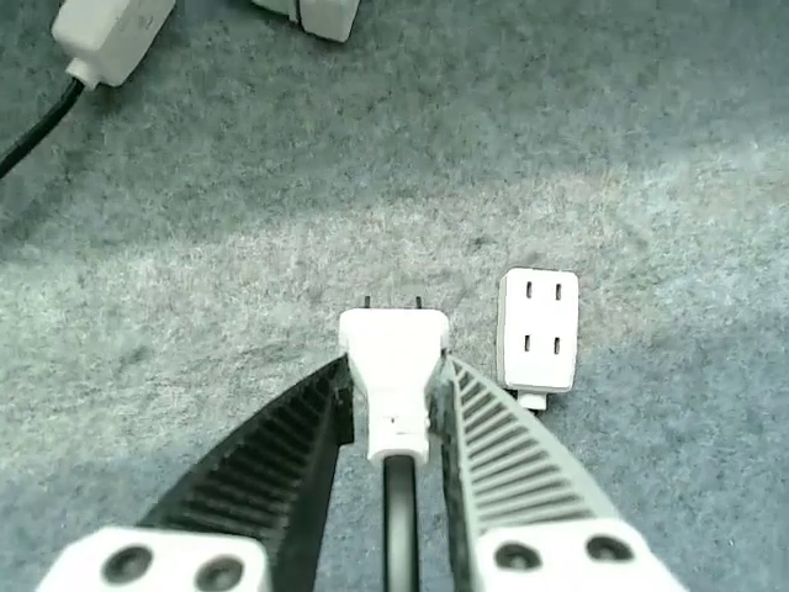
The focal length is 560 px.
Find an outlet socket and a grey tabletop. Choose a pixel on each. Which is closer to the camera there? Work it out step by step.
Outlet socket: pixel (539, 328), depth ≈ 22.4 cm
Grey tabletop: pixel (617, 148), depth ≈ 26.7 cm
Compare the depths: 22.4 < 26.7
Closer: outlet socket
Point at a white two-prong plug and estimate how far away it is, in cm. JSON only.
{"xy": [391, 339], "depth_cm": 13.1}
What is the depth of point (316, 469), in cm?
9.7
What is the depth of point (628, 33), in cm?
28.0
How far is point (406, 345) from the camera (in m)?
0.13
